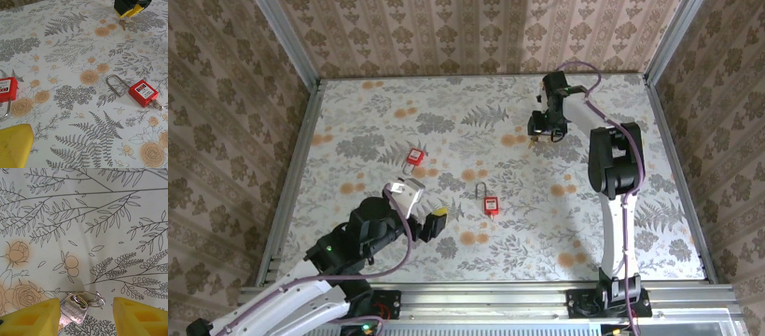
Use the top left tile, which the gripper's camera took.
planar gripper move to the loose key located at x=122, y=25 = right: 2.0 inches and up: 0.1 inches
